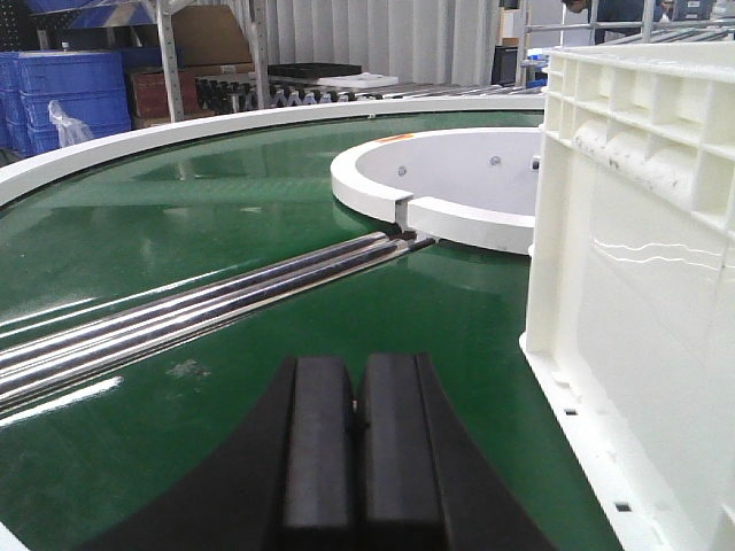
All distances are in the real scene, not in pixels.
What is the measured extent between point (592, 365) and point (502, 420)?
0.066 metres

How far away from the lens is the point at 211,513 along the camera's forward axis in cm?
7.2

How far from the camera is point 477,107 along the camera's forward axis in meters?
1.590

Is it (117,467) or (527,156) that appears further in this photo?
(527,156)

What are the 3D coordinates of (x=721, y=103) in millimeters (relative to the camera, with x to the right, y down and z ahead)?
(142, -57, 221)

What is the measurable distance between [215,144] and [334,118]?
386 millimetres

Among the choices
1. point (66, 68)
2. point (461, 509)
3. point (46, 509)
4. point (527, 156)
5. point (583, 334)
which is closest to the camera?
point (461, 509)

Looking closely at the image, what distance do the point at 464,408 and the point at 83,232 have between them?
22.77 inches

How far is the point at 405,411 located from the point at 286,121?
4.662 feet

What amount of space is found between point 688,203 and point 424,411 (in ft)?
0.640

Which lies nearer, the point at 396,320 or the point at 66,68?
the point at 396,320

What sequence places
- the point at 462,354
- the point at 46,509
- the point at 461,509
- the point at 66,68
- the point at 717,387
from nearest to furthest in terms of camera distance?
the point at 461,509 → the point at 717,387 → the point at 46,509 → the point at 462,354 → the point at 66,68

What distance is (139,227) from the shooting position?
75.4cm

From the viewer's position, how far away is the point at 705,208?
0.232 metres

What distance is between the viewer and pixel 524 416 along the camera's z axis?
36.8cm

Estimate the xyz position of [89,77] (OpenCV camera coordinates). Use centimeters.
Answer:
(-107.8, -70.4, 233.5)

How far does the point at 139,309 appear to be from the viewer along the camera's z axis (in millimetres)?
537

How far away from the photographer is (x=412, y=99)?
1589mm

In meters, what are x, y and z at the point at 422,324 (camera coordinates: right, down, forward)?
(0.058, 0.063, 0.483)

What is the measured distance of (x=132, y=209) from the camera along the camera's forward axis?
828 millimetres

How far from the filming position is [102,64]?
235.5cm

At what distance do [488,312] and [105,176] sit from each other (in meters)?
0.795

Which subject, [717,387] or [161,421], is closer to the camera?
[717,387]
